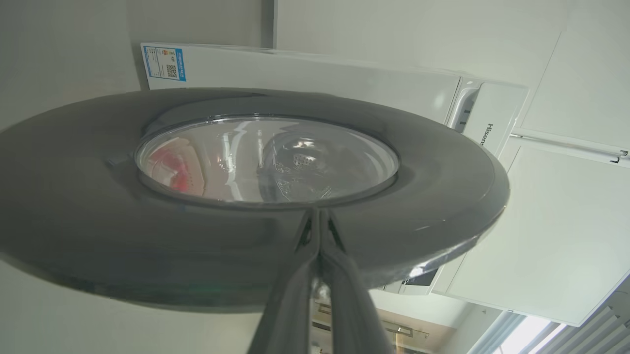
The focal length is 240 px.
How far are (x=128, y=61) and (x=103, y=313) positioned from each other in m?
0.606

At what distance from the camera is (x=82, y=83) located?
43.7 cm

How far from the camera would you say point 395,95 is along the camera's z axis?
38.0 cm

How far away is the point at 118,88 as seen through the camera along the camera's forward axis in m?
0.512

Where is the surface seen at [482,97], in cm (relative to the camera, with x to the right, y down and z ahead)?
(23.2, -12.8, 32.9)

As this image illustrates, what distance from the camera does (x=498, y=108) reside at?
0.328 metres

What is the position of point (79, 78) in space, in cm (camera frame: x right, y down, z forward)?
(-45.3, -21.1, 43.0)

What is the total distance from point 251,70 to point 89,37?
1.046ft

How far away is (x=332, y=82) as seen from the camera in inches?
16.34

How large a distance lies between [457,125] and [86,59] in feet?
2.240

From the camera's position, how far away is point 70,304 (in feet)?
1.567

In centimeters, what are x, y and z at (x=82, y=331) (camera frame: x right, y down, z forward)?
(-53.4, 32.5, 51.0)

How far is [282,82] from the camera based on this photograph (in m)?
0.452

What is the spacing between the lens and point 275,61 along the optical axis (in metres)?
0.443

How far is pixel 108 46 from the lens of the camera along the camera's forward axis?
0.472 meters

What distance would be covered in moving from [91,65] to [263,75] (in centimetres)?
34.3
